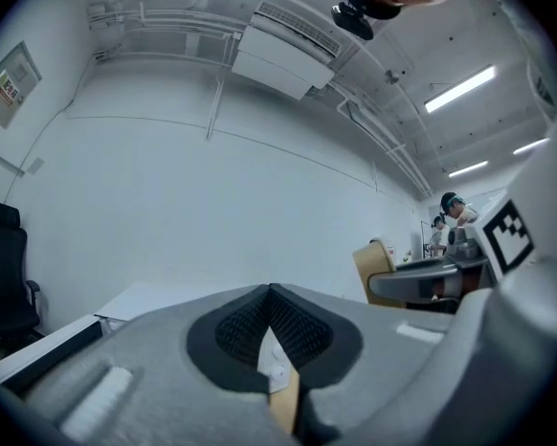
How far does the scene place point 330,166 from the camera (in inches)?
68.20

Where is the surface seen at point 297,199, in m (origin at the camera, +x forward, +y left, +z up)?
(1.406, -0.185, 0.231)

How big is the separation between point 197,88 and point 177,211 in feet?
4.280

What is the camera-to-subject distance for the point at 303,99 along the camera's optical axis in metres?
1.720

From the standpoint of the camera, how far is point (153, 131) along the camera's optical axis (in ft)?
2.634

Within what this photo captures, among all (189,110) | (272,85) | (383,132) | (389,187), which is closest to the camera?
(189,110)

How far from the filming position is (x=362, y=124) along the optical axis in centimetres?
162.5

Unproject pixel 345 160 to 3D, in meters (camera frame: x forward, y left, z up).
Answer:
(1.924, -0.988, 0.908)

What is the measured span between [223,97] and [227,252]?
155.0 cm

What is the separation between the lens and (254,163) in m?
1.222

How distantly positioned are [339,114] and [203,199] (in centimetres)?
271.9

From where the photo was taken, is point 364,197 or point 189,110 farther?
point 364,197

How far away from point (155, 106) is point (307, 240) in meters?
1.934

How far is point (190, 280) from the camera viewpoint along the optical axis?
891 millimetres

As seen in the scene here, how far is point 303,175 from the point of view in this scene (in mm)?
1487

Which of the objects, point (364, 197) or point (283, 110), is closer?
point (283, 110)

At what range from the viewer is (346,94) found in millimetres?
1265

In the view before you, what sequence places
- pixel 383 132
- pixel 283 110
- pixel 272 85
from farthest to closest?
pixel 383 132 → pixel 283 110 → pixel 272 85

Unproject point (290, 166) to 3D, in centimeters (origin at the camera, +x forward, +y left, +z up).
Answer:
(141.6, -12.7, 58.5)

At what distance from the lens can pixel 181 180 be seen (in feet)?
3.001

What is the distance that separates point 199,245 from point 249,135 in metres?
1.089

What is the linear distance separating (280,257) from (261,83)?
2.117 meters

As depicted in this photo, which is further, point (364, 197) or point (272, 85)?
point (364, 197)
